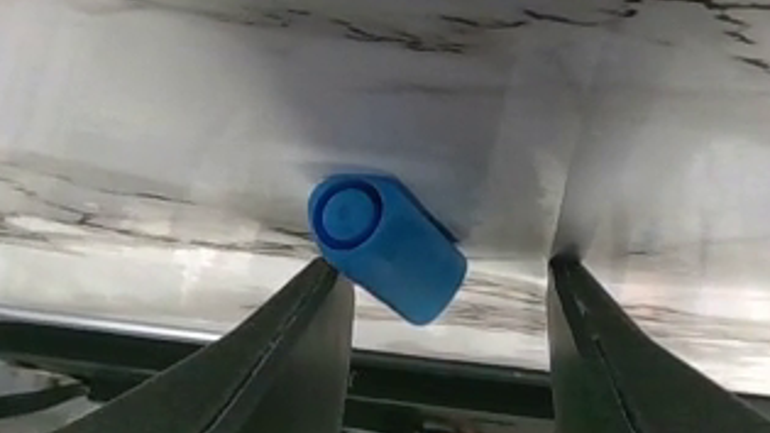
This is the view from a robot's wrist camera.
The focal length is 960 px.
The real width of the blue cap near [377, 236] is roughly 13 mm.
